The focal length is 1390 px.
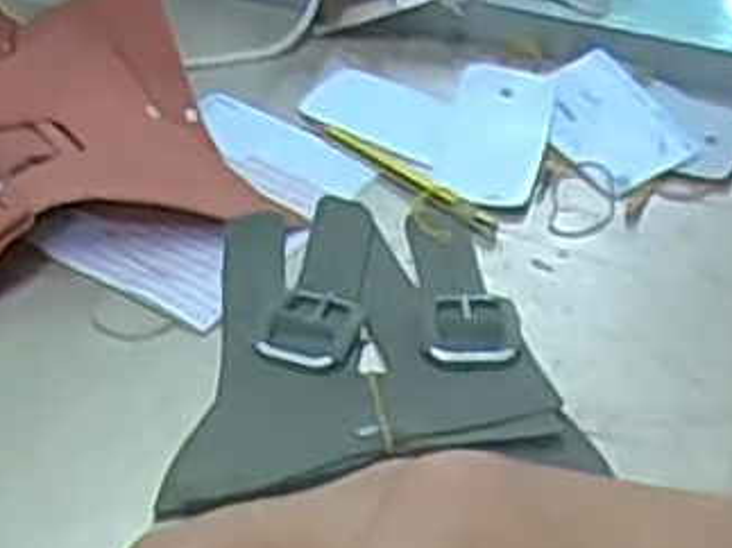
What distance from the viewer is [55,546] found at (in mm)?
538

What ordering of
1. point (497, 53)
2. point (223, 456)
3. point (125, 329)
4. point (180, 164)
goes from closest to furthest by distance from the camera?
point (223, 456), point (125, 329), point (180, 164), point (497, 53)

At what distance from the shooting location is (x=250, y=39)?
2.676 feet

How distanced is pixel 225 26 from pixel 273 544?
0.63m

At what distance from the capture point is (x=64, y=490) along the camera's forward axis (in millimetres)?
556

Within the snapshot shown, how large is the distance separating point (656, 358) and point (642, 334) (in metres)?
0.01

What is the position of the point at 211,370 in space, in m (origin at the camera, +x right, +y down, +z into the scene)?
(-0.067, 0.042, 0.602)

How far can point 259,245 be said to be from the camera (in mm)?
658

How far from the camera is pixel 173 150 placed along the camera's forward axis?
2.286 feet

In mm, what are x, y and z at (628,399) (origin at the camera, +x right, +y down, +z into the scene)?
(112, 54, 595)

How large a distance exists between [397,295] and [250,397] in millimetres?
89

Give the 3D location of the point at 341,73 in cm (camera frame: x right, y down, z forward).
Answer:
(-1.4, -11.0, 76.7)

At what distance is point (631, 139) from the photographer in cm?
71.9

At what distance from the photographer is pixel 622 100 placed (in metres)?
0.74

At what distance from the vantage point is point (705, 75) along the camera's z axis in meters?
0.77

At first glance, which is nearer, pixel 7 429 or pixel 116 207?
pixel 7 429

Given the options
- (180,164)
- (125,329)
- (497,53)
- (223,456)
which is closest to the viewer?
(223,456)

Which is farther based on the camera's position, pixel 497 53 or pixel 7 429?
pixel 497 53

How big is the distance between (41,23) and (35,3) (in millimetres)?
17

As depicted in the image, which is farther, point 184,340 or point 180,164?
point 180,164

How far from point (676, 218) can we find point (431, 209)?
4.79 inches

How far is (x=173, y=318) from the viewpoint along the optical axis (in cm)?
62.6

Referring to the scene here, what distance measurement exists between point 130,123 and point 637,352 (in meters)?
0.28
